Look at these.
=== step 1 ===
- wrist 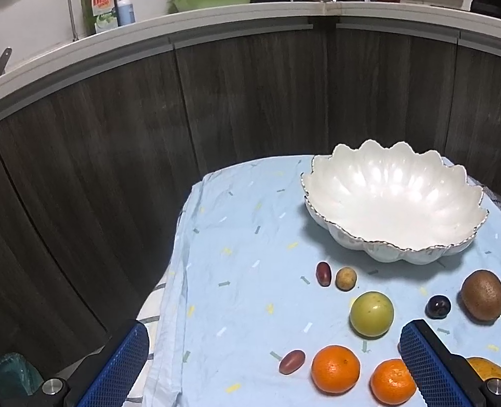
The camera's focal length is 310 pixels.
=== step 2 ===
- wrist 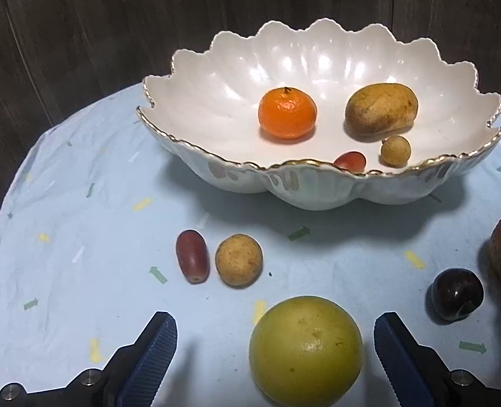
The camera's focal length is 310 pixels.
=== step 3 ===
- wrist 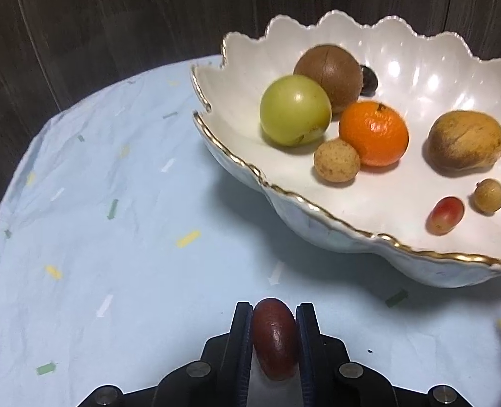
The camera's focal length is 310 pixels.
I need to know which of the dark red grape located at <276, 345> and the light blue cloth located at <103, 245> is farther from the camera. the light blue cloth
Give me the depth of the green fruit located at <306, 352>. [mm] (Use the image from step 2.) 96 mm
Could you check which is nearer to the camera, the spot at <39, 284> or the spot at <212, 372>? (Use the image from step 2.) the spot at <212, 372>
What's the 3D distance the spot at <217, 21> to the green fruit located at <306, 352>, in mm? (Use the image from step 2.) 705 mm
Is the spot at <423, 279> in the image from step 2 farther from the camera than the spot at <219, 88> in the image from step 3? no
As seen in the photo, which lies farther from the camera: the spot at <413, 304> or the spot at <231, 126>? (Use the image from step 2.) the spot at <231, 126>
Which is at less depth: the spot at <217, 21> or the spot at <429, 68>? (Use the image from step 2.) the spot at <429, 68>
